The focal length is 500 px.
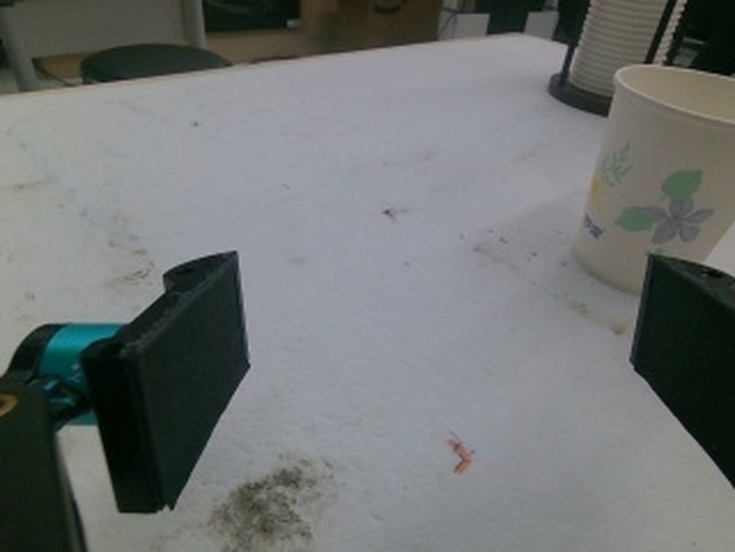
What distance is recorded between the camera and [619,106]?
0.188 metres

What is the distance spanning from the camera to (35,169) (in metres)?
0.263

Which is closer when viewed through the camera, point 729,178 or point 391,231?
point 729,178

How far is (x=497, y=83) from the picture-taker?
1.504 ft

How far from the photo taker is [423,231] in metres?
0.243

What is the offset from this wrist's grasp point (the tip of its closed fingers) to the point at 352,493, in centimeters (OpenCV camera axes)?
(-2.0, 5.1, 2.1)

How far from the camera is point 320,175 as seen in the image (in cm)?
28.1

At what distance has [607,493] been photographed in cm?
13.8

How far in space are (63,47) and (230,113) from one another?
1.748 meters

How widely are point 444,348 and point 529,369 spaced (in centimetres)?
3.1

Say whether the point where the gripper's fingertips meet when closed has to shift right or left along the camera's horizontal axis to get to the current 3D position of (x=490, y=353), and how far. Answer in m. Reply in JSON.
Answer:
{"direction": "right", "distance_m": 0.029}

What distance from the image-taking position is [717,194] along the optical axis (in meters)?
0.175

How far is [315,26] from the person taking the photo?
2637mm

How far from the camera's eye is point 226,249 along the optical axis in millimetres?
219

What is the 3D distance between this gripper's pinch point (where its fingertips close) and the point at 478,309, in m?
0.090

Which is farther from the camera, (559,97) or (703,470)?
(559,97)

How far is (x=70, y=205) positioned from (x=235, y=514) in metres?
0.177

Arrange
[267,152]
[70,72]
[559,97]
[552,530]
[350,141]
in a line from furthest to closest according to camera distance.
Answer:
[70,72] → [559,97] → [350,141] → [267,152] → [552,530]

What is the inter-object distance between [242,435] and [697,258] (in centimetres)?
19.0

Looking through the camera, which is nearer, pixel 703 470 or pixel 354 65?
pixel 703 470

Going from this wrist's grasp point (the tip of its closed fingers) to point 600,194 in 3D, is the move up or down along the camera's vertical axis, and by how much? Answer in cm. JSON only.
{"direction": "up", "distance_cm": 4.2}

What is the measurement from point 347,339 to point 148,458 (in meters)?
0.113

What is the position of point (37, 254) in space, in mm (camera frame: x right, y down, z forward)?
(-132, -9, 207)

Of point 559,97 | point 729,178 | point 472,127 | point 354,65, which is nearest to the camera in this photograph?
point 729,178

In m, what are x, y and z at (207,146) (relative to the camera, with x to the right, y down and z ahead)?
(-0.094, -0.077, 0.301)

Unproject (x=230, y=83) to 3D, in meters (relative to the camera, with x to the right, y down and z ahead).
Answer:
(-0.106, -0.150, 0.395)

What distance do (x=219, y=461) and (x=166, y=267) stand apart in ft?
0.306
